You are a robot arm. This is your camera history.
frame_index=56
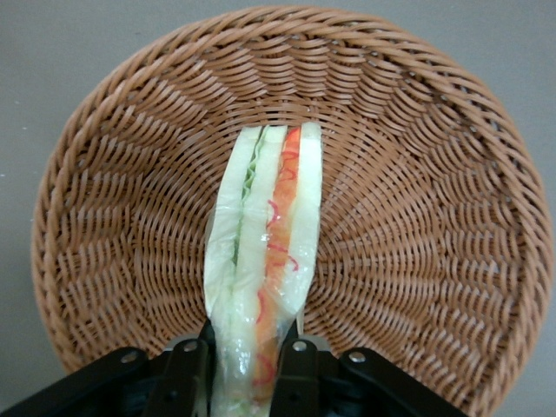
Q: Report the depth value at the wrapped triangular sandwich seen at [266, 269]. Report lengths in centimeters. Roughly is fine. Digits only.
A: 14
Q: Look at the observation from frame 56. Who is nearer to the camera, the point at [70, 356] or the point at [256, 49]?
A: point at [256, 49]
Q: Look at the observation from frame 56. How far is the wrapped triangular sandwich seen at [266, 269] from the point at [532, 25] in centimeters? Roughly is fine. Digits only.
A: 23
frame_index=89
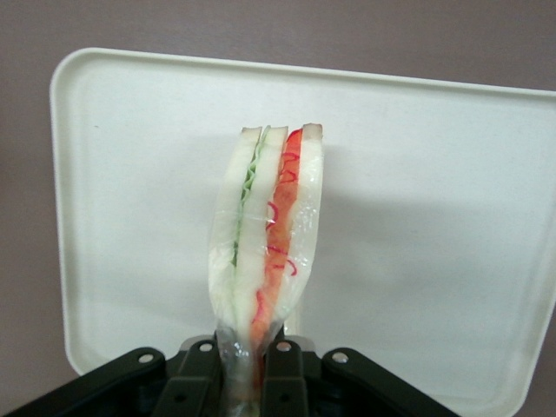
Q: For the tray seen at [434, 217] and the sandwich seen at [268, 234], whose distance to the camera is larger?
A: tray
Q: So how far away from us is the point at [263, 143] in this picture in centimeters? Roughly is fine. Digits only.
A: 17
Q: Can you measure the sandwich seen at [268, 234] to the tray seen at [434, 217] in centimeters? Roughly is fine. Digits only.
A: 16
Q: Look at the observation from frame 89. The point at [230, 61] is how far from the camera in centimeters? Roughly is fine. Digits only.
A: 23
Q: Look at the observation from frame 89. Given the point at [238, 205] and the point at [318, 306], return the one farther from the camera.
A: point at [318, 306]
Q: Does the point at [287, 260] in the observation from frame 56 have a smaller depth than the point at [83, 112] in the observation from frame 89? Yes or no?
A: Yes.
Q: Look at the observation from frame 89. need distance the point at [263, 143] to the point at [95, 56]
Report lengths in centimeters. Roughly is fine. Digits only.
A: 16
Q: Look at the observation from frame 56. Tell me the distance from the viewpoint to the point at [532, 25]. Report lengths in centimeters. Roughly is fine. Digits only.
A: 21
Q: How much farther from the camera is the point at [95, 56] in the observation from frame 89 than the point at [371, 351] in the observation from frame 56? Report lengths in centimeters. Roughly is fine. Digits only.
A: 12
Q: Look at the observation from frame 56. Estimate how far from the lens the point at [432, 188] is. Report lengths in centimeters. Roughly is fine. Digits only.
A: 22
